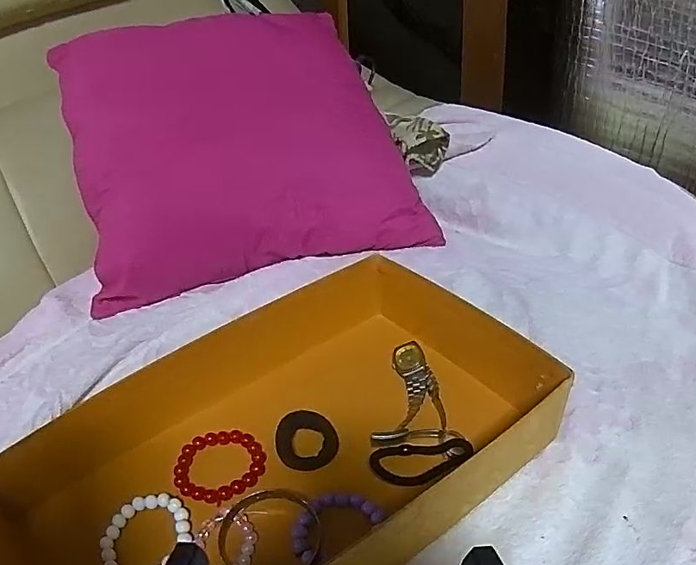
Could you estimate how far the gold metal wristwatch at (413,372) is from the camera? Roughly 38.9cm
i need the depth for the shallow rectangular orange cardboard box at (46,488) Roughly 31.3cm
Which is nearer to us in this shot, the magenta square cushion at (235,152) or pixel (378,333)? Pixel (378,333)
